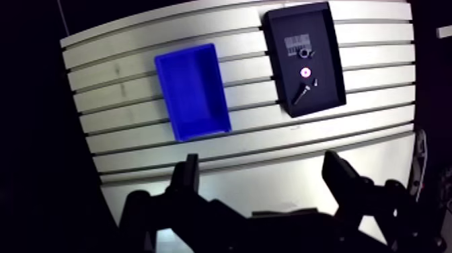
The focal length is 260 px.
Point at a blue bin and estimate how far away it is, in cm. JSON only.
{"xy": [191, 91], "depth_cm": 49.8}
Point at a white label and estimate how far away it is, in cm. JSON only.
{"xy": [295, 43], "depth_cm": 46.3}
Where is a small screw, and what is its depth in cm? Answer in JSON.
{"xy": [314, 83], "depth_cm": 48.4}
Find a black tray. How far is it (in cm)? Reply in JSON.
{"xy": [325, 63], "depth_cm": 47.4}
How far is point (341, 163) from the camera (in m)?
0.14
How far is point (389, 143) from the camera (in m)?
0.53
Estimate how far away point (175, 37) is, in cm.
46.7
